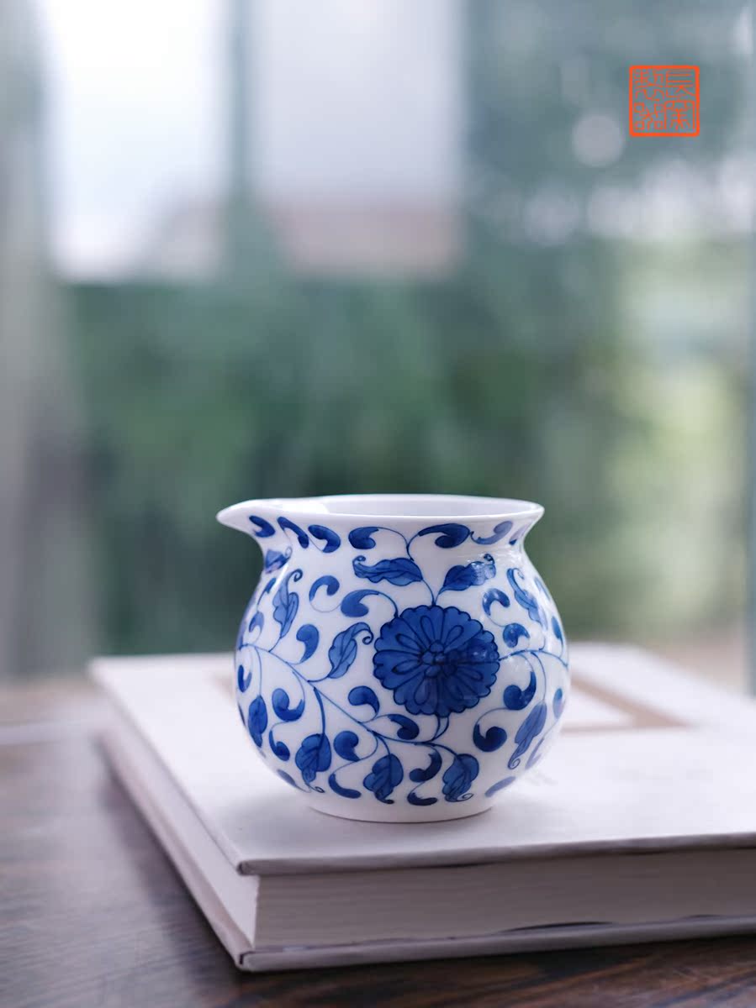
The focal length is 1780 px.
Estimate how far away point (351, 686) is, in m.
0.471
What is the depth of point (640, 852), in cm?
47.1
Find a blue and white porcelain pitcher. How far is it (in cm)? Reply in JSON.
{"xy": [397, 652], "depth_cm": 47.1}
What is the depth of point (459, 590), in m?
0.481
